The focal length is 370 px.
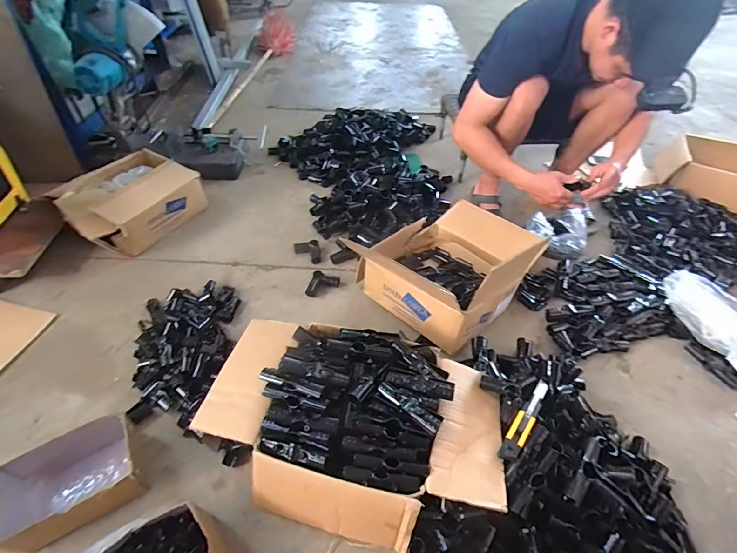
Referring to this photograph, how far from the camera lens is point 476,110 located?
1.108 meters

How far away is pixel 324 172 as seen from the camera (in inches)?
57.41

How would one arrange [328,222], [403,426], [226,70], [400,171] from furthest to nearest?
[226,70], [400,171], [328,222], [403,426]

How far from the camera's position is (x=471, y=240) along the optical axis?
118.8 centimetres

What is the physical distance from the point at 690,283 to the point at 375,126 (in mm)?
1265

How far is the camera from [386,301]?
3.353ft

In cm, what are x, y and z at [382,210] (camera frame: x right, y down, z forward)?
(4.8, -21.8, 121.7)

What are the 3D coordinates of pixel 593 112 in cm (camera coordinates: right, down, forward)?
(71.4, -52.0, 116.7)

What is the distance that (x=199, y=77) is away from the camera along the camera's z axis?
209.8cm

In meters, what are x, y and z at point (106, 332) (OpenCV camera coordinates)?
(-0.729, 0.154, 1.045)

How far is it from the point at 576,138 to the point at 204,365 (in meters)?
1.354

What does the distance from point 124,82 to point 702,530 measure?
198.8 cm

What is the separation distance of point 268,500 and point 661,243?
56.47 inches

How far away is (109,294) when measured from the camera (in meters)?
1.062

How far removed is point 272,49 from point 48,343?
2072 mm

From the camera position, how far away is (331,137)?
155.3 centimetres

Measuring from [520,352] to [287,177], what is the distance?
1084 millimetres

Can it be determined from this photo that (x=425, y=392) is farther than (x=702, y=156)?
No

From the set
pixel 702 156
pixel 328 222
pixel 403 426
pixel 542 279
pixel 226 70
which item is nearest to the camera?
pixel 403 426

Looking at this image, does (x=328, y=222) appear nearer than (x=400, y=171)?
Yes

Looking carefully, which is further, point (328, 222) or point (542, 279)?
point (328, 222)

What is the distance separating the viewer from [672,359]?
0.990 m

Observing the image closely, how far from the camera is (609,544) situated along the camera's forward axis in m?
0.617
